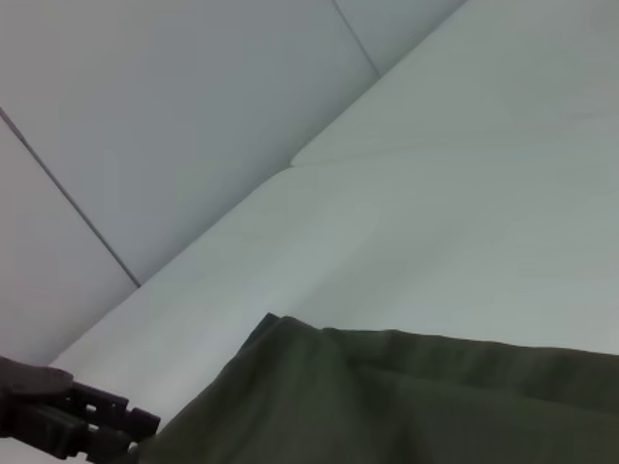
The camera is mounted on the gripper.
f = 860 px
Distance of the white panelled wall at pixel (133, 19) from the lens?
The z-distance from the camera to the white panelled wall at pixel (133, 19) is 90.0 centimetres.
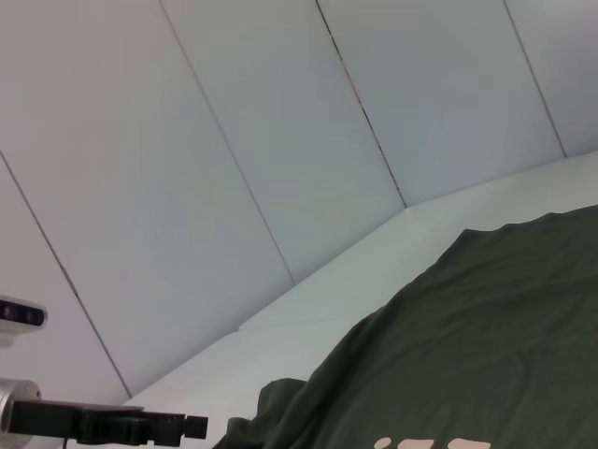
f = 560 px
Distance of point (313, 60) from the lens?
The z-distance from the camera to point (313, 60) is 128.0 centimetres.
